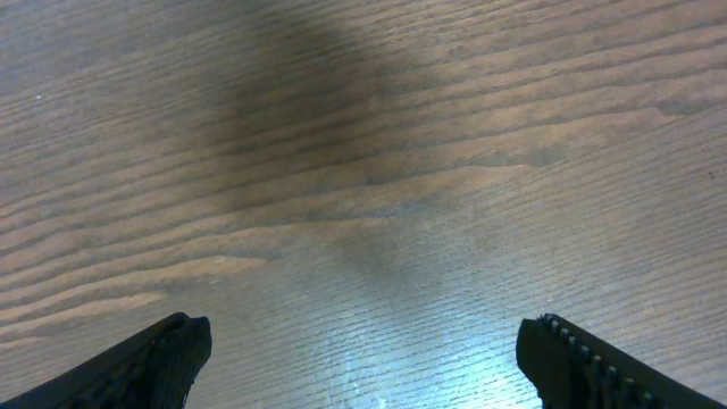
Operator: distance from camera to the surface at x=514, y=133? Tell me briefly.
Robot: Close to 21.1 centimetres.
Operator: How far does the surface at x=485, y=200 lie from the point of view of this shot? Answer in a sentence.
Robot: The depth is 21.0 centimetres.
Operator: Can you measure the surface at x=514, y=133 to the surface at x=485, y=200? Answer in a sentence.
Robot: I'd say 4.2 centimetres.
